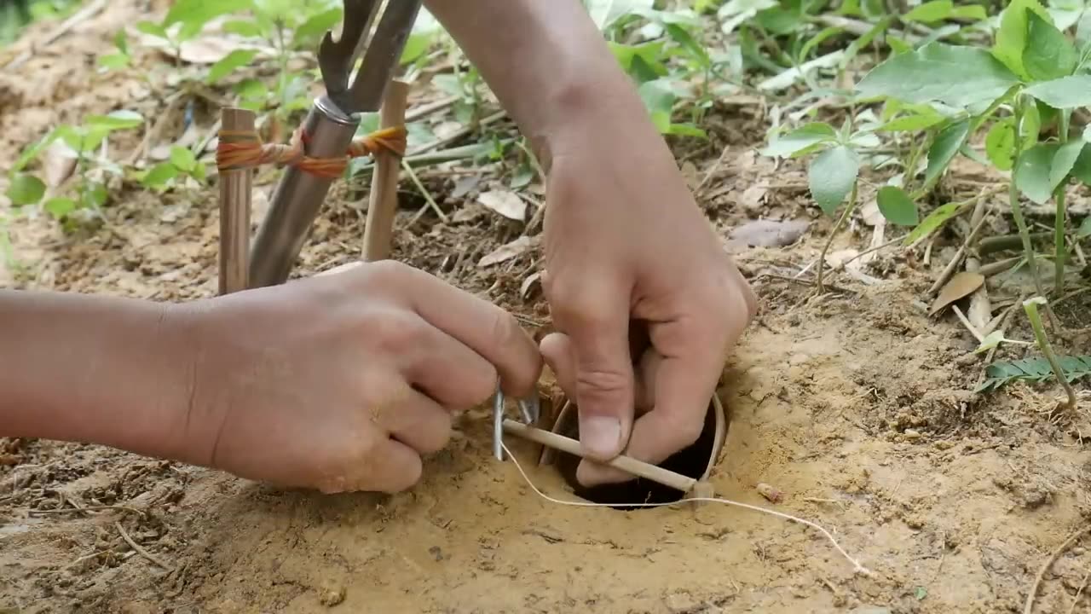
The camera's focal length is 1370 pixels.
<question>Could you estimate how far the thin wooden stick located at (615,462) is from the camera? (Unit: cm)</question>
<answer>59.7 centimeters from the camera.</answer>
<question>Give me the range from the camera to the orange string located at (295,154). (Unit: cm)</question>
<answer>Depth: 67.1 centimeters.</answer>
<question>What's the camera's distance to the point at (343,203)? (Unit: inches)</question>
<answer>32.2 inches from the camera.</answer>
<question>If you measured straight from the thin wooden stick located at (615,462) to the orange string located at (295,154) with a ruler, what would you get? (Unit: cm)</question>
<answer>The distance is about 22.1 centimeters.</answer>
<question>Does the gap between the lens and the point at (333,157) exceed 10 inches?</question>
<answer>Yes</answer>
